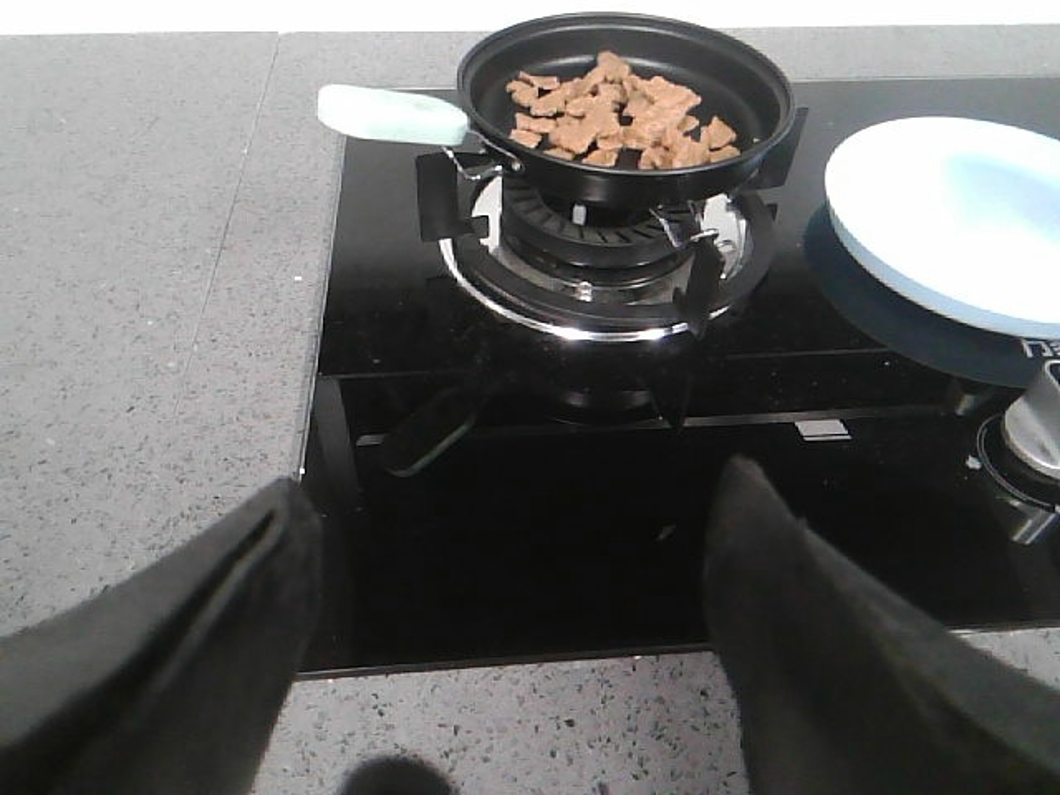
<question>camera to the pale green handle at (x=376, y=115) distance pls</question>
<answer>0.316 m</answer>
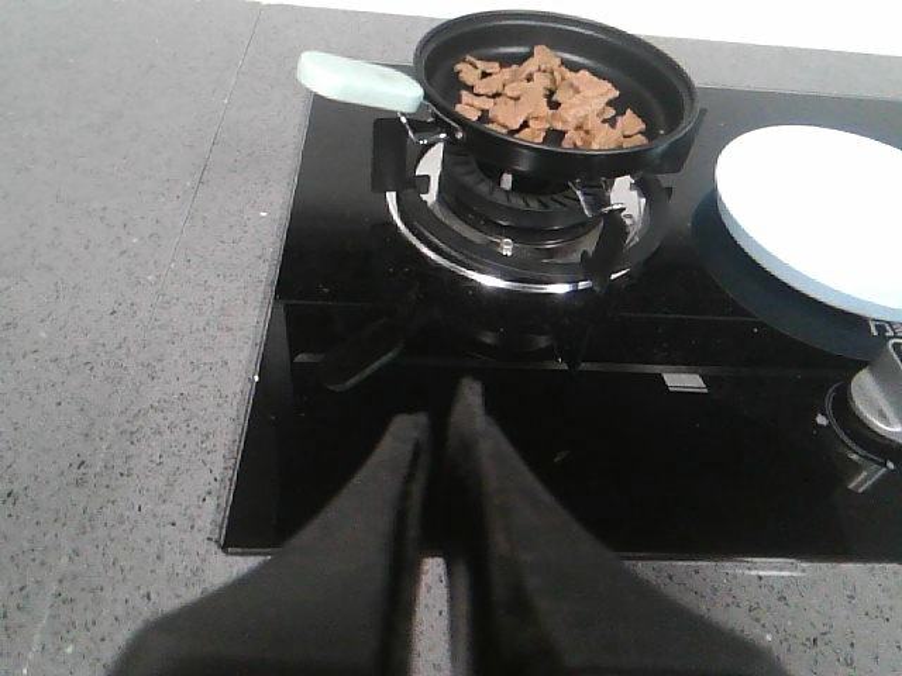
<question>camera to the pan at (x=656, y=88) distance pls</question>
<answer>0.429 m</answer>
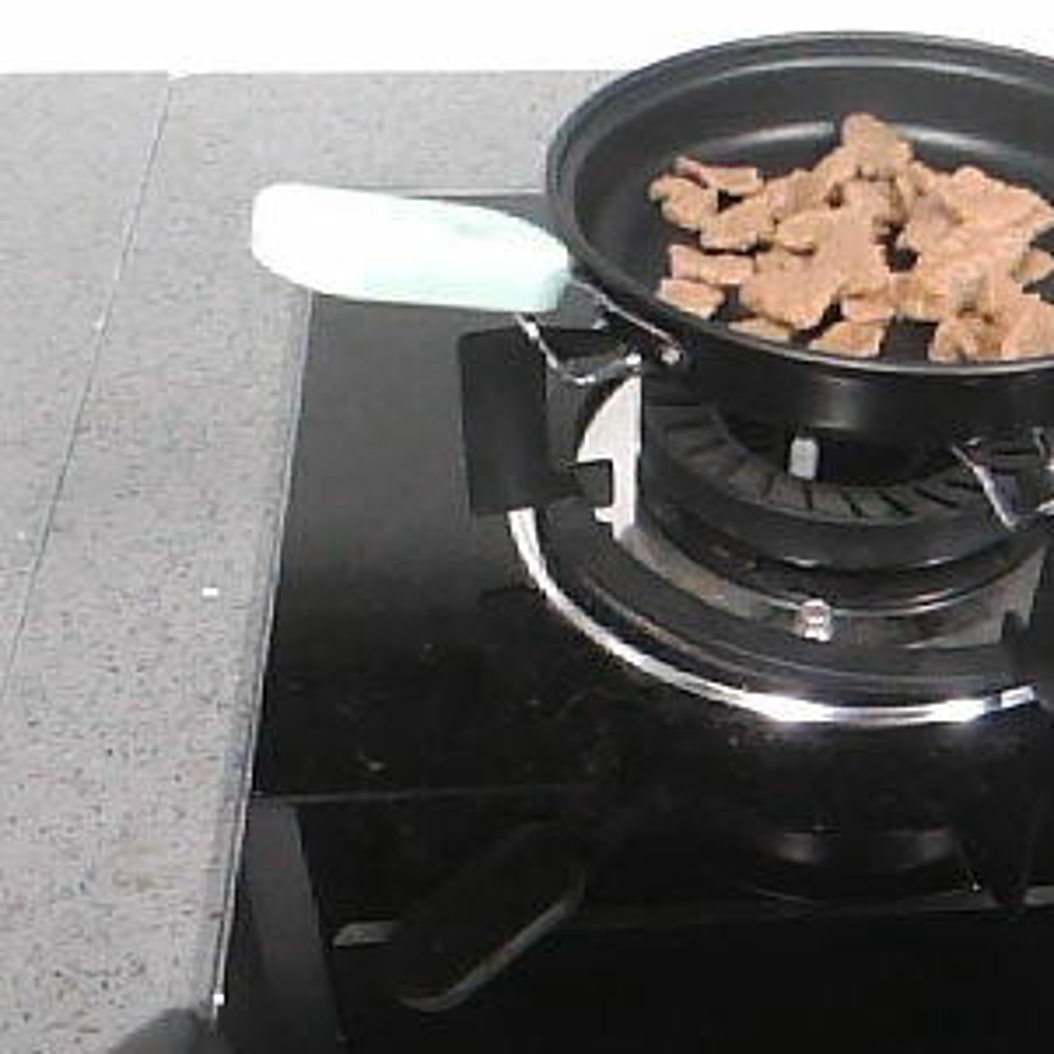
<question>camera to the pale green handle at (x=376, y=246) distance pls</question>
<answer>0.316 m</answer>
